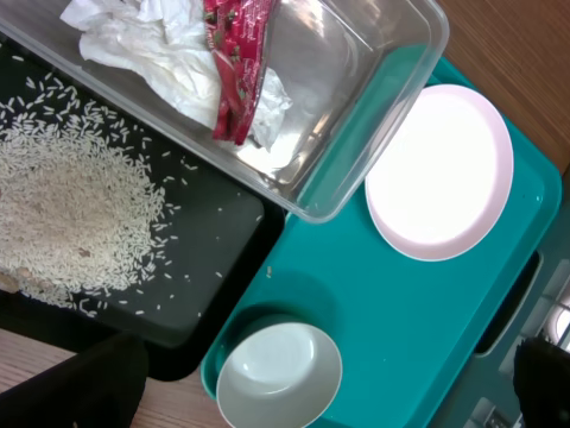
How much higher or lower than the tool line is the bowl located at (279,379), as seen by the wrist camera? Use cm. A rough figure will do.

27 cm down

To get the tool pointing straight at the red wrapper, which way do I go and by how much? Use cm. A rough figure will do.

7 cm left, then 8 cm up

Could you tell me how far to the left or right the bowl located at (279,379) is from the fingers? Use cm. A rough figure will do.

6 cm left

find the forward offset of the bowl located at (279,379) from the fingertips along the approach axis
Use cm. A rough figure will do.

about 22 cm

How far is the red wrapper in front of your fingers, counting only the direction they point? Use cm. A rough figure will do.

about 25 cm

